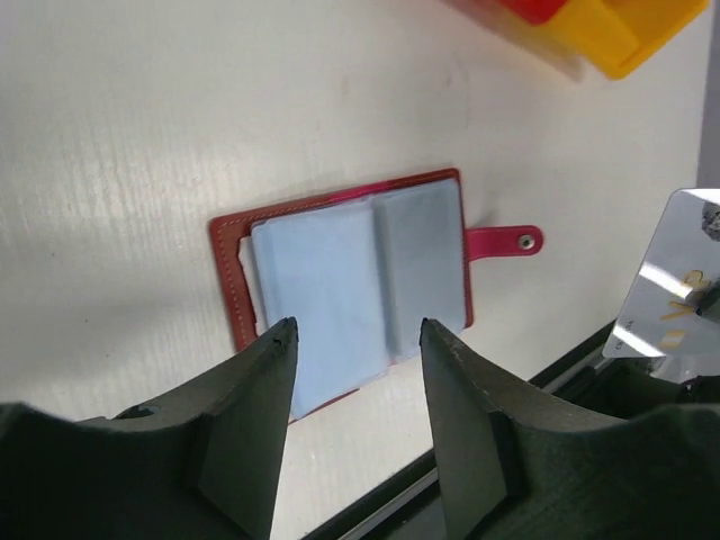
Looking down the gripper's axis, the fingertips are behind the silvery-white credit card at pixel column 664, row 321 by 2.2 centimeters.
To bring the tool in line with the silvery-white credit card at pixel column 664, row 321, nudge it right.
